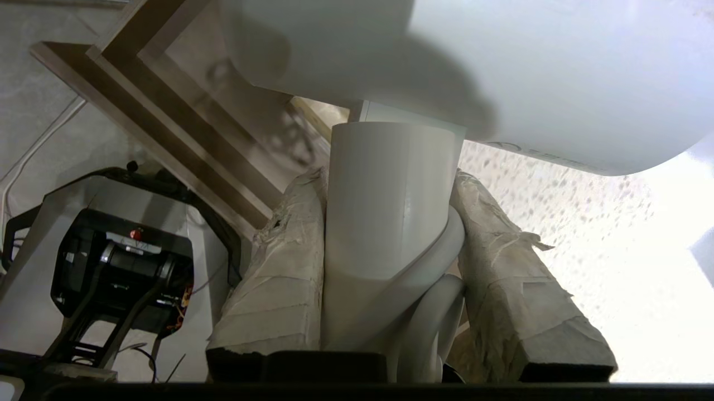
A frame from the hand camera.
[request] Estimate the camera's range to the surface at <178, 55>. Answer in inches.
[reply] 27.4 in
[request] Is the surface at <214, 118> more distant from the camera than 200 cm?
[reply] No
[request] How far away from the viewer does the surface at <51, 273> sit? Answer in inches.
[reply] 31.1 in
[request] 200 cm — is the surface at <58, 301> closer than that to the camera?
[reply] Yes
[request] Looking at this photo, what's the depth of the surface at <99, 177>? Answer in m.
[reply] 0.746 m
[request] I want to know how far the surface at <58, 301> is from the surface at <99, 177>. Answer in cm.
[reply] 32.1 cm
